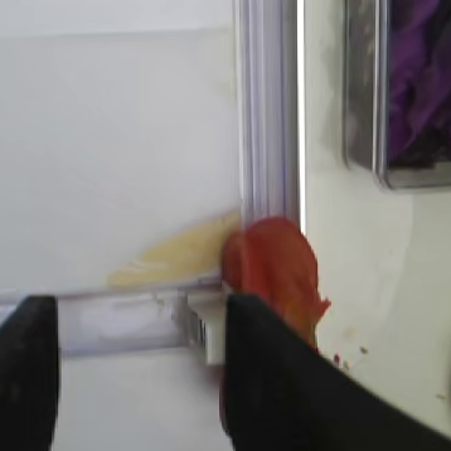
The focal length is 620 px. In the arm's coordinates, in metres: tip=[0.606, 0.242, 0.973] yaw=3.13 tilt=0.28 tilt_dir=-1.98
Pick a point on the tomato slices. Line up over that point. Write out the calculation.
Tomato slices: pixel (272, 277)
Spot straight below the gripper: (95, 208)
Offset right in the picture ≈ 0.079 m
Offset up in the picture ≈ -0.028 m
Picture right, in the arm's axes = (cos(yaw), sin(yaw)) = (cos(3.13), sin(3.13)) = (-1.000, 0.012)
Picture up, in the arm's axes = (-sin(yaw), cos(yaw)) = (-0.012, -1.000)
Move = offset right × picture right + offset up × picture up = 0.079 × (-1.000, 0.012) + (-0.028) × (-0.012, -1.000) = (-0.079, 0.029) m
Goal = tip + move = (0.606, 0.242) + (-0.079, 0.029) = (0.527, 0.271) m
Length of the move = √((-0.079)² + 0.029²) = 0.084 m
Lined up before the move (within 0.02 m)? 0.084 ≥ 0.02, so no
